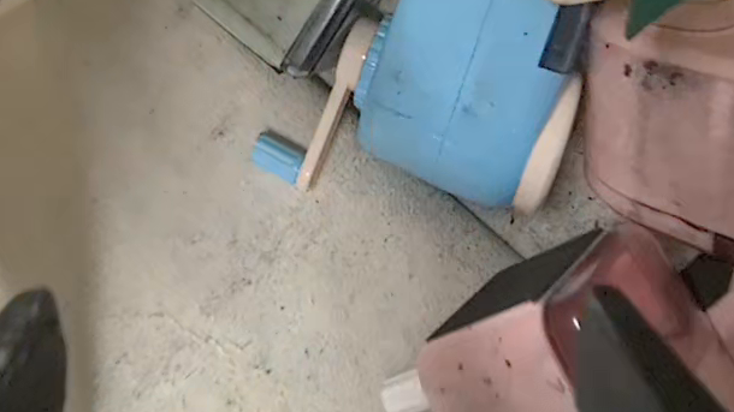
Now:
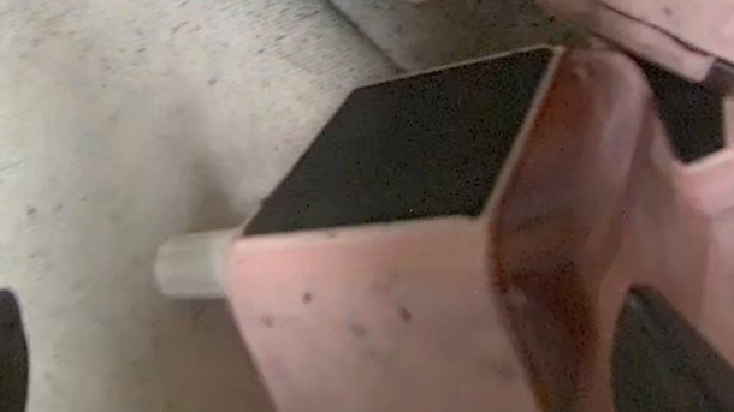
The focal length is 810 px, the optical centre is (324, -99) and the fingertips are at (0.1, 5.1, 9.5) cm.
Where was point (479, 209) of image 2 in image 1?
[539, 297]
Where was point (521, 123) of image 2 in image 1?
[575, 260]
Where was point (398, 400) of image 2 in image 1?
out of view
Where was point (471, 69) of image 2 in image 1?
[559, 246]
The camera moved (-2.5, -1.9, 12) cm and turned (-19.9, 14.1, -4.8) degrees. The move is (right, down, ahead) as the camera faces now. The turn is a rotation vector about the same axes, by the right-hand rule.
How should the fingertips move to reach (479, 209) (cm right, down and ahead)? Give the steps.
Same point in image 1: (539, 297)
Lens distortion: small, but non-square pixels can throw off triangulation
Depth by eye ≈ 11.0 cm
Right of the camera ≈ 2.1 cm
Down from the camera ≈ 3.9 cm
From the fingertips = (right, down, depth) − fingertips = (2.1, 3.9, 11.0) − (0.1, 5.1, 9.5) = (2.0, -1.2, 1.5) cm
Would closing now pinch that exact spot? no
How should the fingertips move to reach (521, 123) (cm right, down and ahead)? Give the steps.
Same point in image 1: (575, 260)
Lens distortion: small
Without the rotation = (575, 260) rotated by (19.9, -14.1, 4.8) degrees = (339, -41)
Parallax in x = 339 − 521 = -182 px
Pixels from centre = 339 − 324 = 15 px
Depth = (focal length × move right − pixels from centre × move ahead) ÷ parallax = (810 × (-2.5) − 15 × 12) ÷ (-182) = (-2025 − 180) ÷ (-182) = -2205 ÷ (-182) = 12.1 cm
Right of the camera ≈ 2.9 cm
Down from the camera ≈ 3.1 cm
From the fingertips = (right, down, depth) − fingertips = (2.9, 3.1, 12.1) − (0.1, 5.1, 9.5) = (2.8, -2.0, 2.6) cm
Would closing now pinch that exact spot? no
